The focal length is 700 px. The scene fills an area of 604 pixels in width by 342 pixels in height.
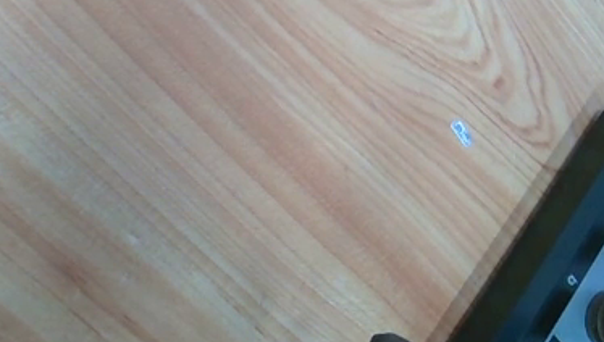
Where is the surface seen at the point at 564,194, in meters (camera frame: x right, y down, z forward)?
(0.077, 0.008, 0.228)

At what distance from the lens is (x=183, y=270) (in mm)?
168

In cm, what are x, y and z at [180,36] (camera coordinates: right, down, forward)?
(-3.0, -3.3, 17.3)

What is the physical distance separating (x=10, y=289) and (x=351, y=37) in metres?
0.11

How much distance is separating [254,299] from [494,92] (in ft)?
0.33

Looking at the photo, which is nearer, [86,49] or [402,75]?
[86,49]

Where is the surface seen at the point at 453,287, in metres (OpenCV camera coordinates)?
(0.043, 0.035, 0.213)

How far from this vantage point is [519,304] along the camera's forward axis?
20.7cm

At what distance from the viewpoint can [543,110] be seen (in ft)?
0.78

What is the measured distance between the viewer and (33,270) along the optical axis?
148mm

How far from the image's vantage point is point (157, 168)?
16.7cm

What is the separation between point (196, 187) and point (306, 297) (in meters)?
0.04

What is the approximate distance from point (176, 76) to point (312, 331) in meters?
0.07

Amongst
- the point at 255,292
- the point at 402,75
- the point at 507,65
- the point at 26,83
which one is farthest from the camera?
the point at 507,65

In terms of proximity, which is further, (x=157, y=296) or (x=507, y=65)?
(x=507, y=65)

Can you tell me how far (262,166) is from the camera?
18.2 centimetres

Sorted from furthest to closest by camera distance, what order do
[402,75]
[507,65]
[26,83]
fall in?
[507,65] > [402,75] > [26,83]

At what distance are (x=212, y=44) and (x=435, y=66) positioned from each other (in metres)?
0.07

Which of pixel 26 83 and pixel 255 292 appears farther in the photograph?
pixel 255 292

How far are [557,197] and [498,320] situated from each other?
0.05 meters

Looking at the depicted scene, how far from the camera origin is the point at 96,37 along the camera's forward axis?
16.1cm

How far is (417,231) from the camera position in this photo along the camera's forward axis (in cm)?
20.8

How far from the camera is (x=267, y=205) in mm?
182
